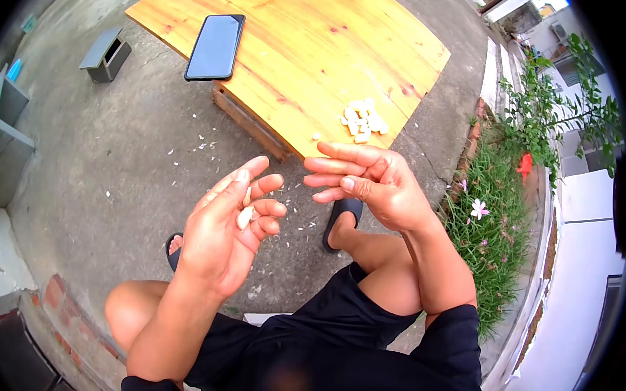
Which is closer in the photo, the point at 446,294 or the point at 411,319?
the point at 446,294

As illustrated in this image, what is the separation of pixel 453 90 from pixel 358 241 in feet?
4.934

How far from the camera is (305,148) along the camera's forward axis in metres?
0.305

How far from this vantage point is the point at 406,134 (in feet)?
3.322

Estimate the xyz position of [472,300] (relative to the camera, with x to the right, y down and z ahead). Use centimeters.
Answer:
(28.1, 17.6, 27.2)

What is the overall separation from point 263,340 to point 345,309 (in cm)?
19.1

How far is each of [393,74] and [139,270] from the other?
3.241 ft

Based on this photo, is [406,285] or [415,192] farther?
[406,285]

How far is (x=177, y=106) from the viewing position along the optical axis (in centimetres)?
71.4

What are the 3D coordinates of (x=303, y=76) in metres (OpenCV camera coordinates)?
(-0.013, -0.194, 0.320)

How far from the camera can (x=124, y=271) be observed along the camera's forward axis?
0.565m

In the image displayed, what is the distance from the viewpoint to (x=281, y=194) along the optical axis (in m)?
0.801

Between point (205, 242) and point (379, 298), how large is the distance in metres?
0.333

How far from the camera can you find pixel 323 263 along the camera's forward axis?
0.833 meters

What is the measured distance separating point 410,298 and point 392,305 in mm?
36

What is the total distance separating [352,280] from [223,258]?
1.127 ft

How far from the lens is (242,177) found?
0.216m

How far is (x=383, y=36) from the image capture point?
0.397 metres

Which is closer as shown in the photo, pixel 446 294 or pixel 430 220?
pixel 430 220

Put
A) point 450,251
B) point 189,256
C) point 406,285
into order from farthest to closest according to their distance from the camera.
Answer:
1. point 406,285
2. point 450,251
3. point 189,256

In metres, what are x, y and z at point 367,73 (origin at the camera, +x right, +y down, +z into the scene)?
(0.105, -0.228, 0.358)

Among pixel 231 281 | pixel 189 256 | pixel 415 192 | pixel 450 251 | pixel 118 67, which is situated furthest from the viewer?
pixel 118 67

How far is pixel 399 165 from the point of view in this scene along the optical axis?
0.751 ft
